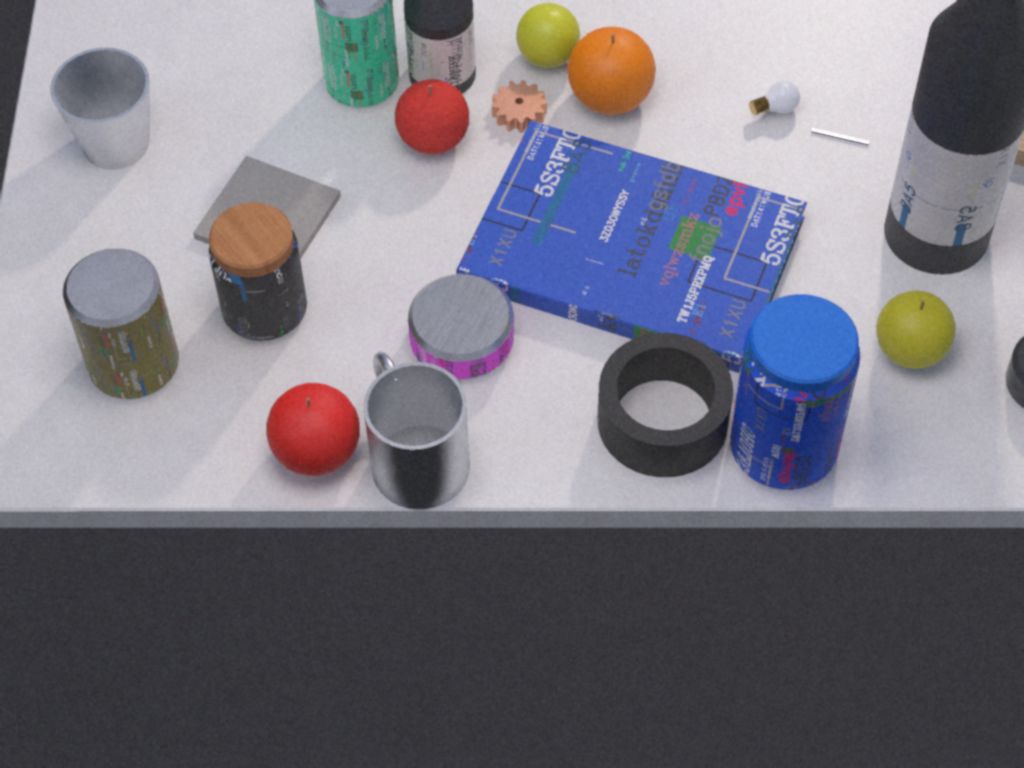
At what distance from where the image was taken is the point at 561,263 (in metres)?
1.685

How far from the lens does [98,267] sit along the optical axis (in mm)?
1578

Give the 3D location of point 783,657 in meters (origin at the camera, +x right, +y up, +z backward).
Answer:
(0.304, -0.307, -2.309)

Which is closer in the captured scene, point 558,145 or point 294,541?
point 558,145

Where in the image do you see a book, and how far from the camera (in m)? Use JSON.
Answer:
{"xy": [633, 241], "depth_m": 1.697}

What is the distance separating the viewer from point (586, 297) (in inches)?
65.61

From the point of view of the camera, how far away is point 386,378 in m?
1.550

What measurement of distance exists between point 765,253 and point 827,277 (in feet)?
0.188

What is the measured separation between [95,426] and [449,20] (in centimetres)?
45.1

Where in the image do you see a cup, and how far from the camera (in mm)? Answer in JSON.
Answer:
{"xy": [105, 96], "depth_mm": 1779}

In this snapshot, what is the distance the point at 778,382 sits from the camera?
1.474 meters

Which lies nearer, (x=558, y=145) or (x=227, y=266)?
(x=227, y=266)

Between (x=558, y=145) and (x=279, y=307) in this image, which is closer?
(x=279, y=307)

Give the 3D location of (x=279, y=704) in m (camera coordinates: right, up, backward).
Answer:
(-0.258, -0.356, -2.285)

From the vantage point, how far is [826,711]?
2273mm

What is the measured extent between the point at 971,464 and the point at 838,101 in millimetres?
377

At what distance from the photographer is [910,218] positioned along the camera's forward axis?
1662mm

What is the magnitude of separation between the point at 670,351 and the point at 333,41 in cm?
40.0

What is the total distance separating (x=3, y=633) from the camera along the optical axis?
2336 mm
